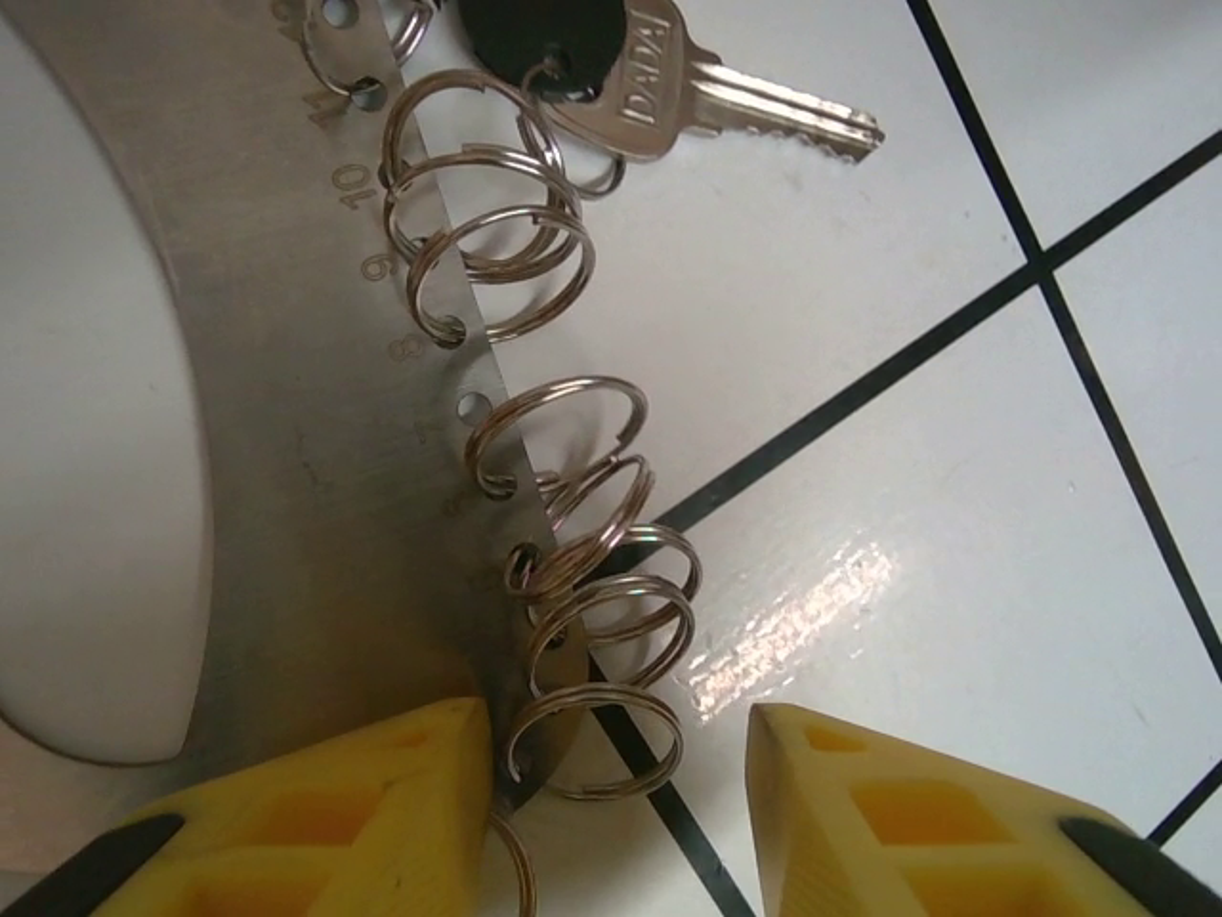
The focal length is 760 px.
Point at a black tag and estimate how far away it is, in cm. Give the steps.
Location: (545, 39)
Endpoints: (470, 51), (619, 51)
Span in pixels = 619 − 470 = 149 px
Actual span ≈ 2.0 cm
Depth = focal length × actual span ÷ span in pixels = 760 × 2.0 ÷ 149 = 10.2 cm
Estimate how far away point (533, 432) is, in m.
0.101
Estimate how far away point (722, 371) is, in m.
0.109
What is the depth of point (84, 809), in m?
0.086
